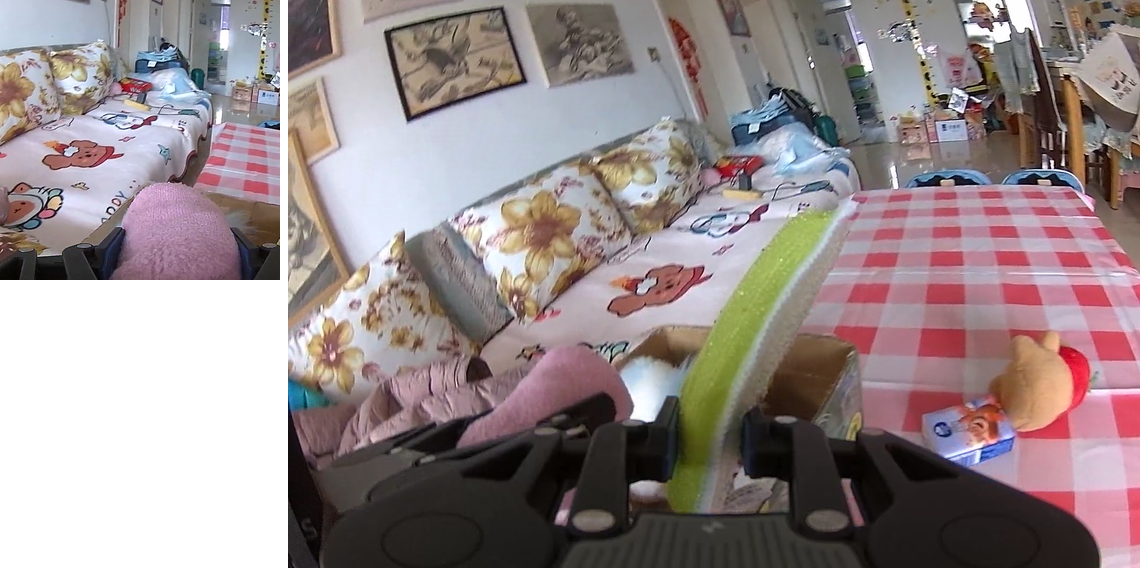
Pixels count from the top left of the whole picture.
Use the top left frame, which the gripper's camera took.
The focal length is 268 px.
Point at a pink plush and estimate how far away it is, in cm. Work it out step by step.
Location: (176, 228)
Endpoints: (122, 247), (238, 248)
Size in the image = sqrt((238 - 122)**2 + (248 - 247)**2) = 116 px
True size ~ 5.4 cm
Distance from the camera = focal length * true size / size in the image = 268 * 5.4 / 116 = 12.5 cm
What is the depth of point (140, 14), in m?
2.676
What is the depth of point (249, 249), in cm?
10.8
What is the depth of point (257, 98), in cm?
392.8
